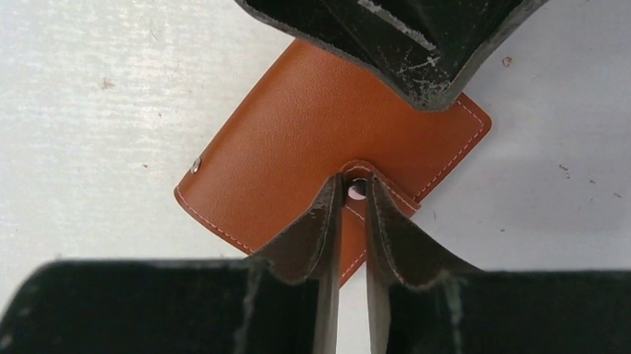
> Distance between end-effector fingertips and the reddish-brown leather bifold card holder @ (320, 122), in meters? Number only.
0.026
